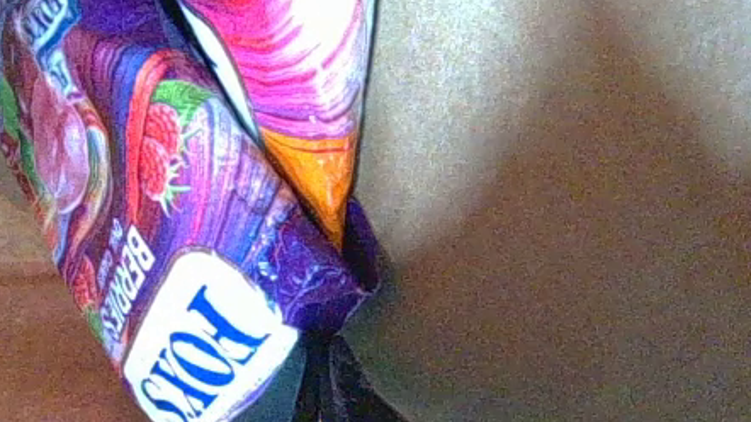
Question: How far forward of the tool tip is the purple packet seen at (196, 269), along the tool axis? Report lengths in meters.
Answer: 0.013 meters

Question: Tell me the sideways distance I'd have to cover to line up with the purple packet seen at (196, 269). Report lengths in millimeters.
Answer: left 28 millimeters

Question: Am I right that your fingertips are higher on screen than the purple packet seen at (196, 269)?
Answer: no

